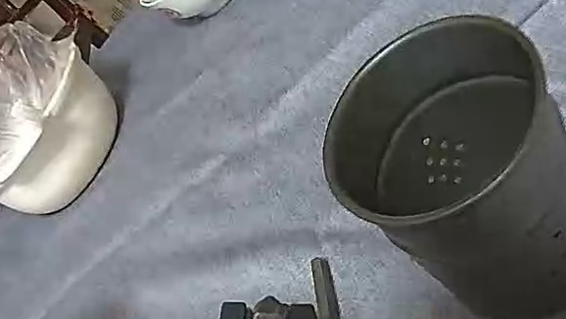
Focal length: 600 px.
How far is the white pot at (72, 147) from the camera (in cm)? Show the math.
Real size ≈ 14.8 cm
Edges: (7, 206), (107, 90)
Size in pixels = √((107 − 7)² + (206 − 90)²) = 153 px
Depth = focal length × real size / size in pixels = 600 × 14.8 / 153 = 58.0 cm
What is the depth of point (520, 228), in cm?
17.3
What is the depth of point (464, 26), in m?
0.199
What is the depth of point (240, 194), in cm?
39.5
